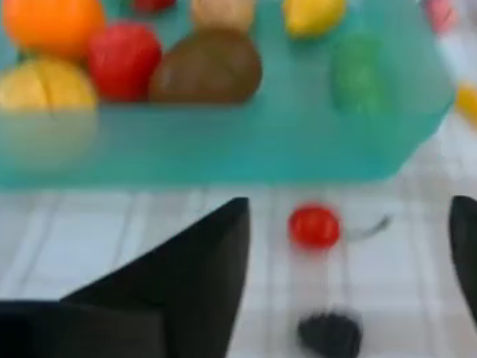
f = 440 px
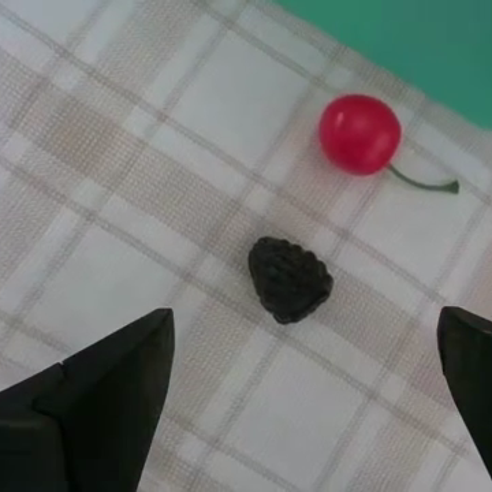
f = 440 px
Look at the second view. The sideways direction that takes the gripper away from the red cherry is left.
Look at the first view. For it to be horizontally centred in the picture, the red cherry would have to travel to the left.
